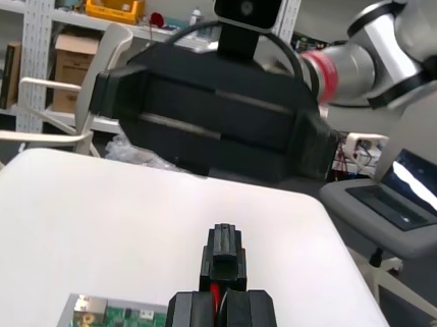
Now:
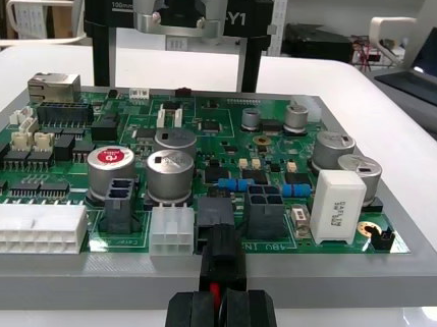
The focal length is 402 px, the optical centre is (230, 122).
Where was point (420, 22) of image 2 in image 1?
[392, 141]
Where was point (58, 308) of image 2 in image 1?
out of view
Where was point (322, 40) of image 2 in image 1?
hidden
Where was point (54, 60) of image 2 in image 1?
[62, 174]
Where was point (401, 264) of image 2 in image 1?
out of view
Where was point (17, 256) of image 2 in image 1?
out of view
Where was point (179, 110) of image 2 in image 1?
out of view
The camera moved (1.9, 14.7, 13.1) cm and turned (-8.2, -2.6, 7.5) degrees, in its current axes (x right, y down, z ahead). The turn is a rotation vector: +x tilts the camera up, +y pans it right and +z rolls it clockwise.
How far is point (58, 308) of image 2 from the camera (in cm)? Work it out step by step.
Match in image 1: out of view, so can't triangulate
Depth by eye ≈ 12.8 cm
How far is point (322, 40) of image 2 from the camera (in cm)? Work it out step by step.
Match in image 1: hidden, so can't triangulate
Depth by eye ≈ 257.8 cm
